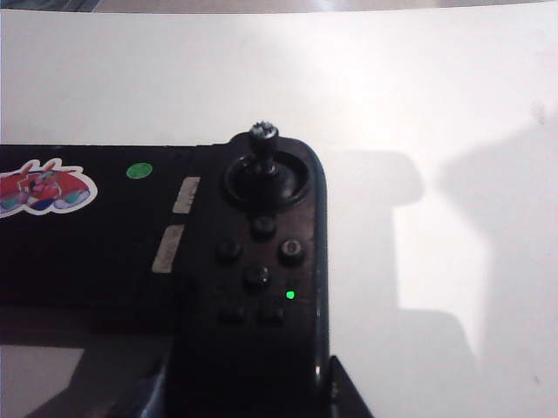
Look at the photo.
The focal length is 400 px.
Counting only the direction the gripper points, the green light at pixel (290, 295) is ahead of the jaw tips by 0.5 inches.
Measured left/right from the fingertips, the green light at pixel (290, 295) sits 0.4 inches to the right.
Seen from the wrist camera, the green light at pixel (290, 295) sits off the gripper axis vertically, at 0.4 inches up.
